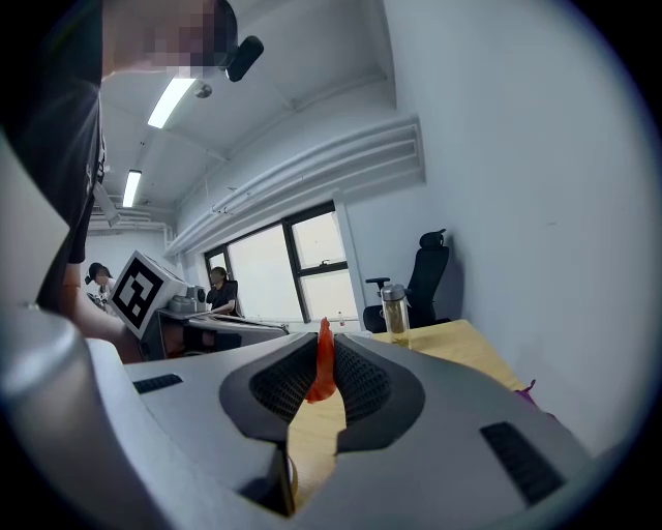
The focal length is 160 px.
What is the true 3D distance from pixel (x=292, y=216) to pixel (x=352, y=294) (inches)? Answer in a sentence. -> The actual distance between pixel (x=292, y=216) and pixel (x=352, y=294) is close to 58.0 in.
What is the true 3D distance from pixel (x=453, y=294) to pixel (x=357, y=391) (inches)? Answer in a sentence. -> The actual distance between pixel (x=453, y=294) and pixel (x=357, y=391) is close to 67.7 in.
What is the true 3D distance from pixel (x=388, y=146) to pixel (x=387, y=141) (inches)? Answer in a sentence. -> The actual distance between pixel (x=388, y=146) and pixel (x=387, y=141) is close to 3.3 in.
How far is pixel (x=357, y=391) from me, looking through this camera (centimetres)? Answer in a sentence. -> From the viewpoint of this photo, pixel (x=357, y=391) is 7.1 cm away.
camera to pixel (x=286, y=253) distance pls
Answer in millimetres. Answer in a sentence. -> The estimated depth of pixel (x=286, y=253) from the camera is 2492 mm.
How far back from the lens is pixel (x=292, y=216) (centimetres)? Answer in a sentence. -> Looking through the camera, pixel (x=292, y=216) is about 233.9 cm away.
